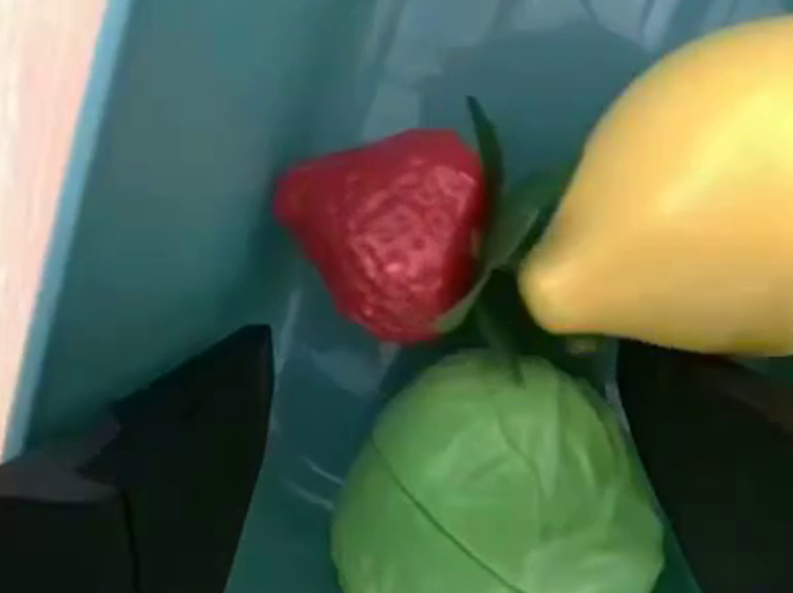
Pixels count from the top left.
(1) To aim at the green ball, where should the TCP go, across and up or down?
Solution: 0.4cm to the right / 0.2cm down
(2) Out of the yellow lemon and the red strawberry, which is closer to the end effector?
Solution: the red strawberry
